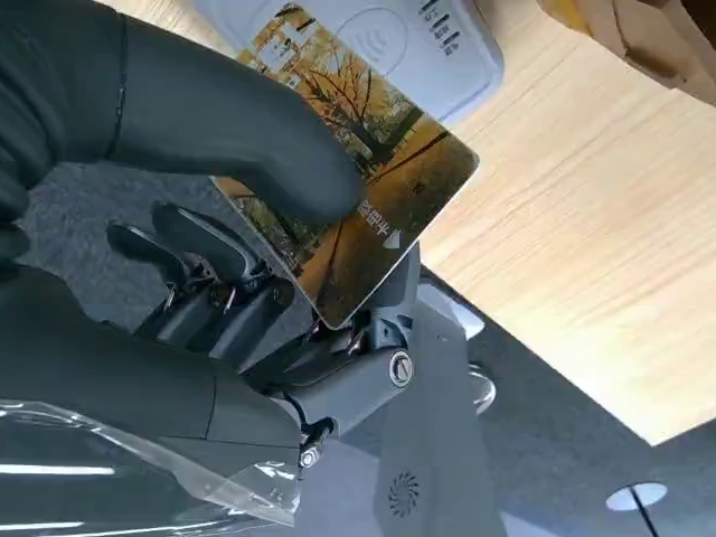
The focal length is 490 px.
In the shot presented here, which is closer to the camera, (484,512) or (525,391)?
(484,512)

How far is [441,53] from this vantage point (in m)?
0.215

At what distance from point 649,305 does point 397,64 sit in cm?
26.9

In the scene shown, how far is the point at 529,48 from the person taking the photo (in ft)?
0.766

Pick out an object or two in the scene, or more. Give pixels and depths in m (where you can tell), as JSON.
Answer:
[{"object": "sensor", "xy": [378, 46], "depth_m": 0.208}, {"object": "card", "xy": [364, 216]}]

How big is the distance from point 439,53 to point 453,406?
1.050m

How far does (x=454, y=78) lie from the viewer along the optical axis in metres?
0.225

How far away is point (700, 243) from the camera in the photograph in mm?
321

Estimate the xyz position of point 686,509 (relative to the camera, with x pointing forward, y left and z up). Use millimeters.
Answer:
(2426, -1663, -1222)

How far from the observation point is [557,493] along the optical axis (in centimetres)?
221.3

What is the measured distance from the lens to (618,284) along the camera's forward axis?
0.338m

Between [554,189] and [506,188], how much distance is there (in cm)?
3.0

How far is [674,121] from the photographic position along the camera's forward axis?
26.4cm

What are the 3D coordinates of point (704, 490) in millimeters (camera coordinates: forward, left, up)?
(2312, -1670, -1072)

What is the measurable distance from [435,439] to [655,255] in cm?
81.0

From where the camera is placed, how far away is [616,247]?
1.042 ft

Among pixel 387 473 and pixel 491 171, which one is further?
pixel 387 473

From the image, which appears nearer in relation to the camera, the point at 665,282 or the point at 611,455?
the point at 665,282
